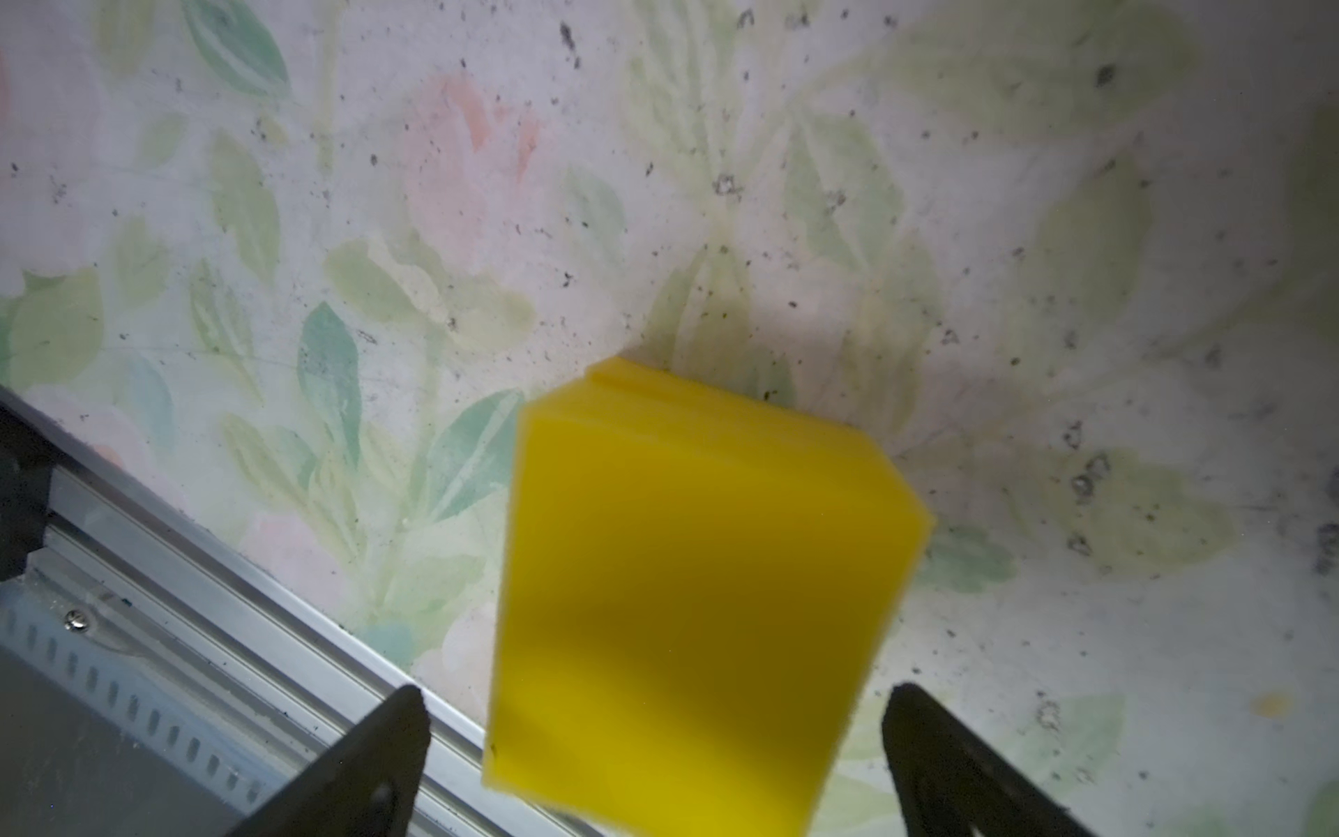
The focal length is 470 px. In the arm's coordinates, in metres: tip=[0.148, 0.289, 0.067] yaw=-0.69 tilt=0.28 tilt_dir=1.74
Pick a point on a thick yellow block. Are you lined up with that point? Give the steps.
Thick yellow block: pixel (696, 609)
Going straight down, the gripper lands at: (651, 712)
Offset right in the image ≈ 0.009 m
Offset up in the image ≈ 0.024 m
Image right, in the arm's axes = (cos(yaw), sin(yaw)) = (cos(-0.69), sin(-0.69)) = (0.771, -0.637)
Image up, in the arm's axes = (-sin(yaw), cos(yaw)) = (0.637, 0.771)
Move = offset right · image right + offset up · image up = 0.009 · (0.771, -0.637) + 0.024 · (0.637, 0.771) = (0.022, 0.013) m
Goal = tip + move = (0.148, 0.289) + (0.022, 0.013) = (0.170, 0.302) m
Distance to move = √(0.022² + 0.013²) = 0.026 m
Lined up (within 0.02 m)? 0.026 ≥ 0.02, so no
